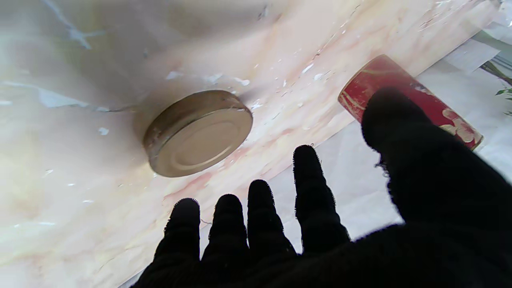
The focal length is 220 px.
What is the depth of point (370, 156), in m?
0.567
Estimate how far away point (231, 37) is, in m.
0.137
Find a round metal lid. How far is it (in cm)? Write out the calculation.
Location: (200, 129)
Opposite edges: (149, 157), (245, 106)
Size in the image = sqrt((245 - 149)**2 + (157 - 106)**2) = 109 px
Actual size ~ 8.0 cm
Depth = focal length * actual size / size in the image = 220 * 8.0 / 109 = 16.1 cm
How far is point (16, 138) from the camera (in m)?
0.105
